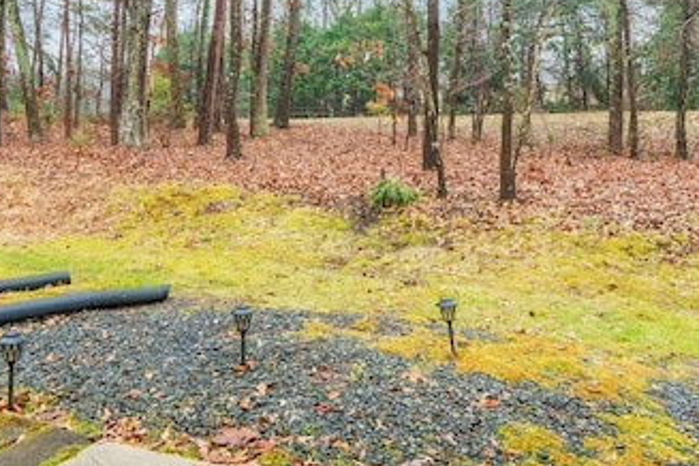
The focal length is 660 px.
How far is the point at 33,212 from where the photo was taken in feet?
29.9

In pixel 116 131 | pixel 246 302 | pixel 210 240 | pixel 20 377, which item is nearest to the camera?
pixel 20 377

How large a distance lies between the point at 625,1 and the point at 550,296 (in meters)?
8.87

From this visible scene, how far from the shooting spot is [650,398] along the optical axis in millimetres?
3371

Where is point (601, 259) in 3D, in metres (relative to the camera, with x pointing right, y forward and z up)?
(2.53, 6.70, -0.25)

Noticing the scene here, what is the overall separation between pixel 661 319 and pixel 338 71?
2152cm

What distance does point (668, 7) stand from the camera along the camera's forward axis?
15010 millimetres

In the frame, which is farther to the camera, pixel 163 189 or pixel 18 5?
pixel 18 5

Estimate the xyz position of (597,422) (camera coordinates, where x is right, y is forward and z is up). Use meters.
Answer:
(1.10, 3.02, -0.83)

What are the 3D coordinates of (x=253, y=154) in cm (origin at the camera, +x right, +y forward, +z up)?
(-192, 1307, 157)

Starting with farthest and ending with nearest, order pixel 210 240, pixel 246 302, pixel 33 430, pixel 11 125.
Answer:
pixel 11 125, pixel 210 240, pixel 246 302, pixel 33 430

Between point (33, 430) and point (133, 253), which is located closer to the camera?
point (33, 430)

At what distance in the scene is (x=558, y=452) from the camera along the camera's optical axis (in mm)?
2745

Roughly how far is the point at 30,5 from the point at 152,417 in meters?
18.4

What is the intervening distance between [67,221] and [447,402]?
7099 mm

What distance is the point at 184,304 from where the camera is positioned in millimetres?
4958

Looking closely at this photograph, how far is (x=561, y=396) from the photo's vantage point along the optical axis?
10.6 feet

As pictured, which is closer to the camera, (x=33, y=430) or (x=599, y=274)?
(x=33, y=430)

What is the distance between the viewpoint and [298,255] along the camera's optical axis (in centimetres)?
705

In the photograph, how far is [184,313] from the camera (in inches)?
181

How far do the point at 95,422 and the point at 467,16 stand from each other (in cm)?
1336

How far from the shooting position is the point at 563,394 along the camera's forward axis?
3.27m

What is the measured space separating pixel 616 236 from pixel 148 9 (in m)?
9.00
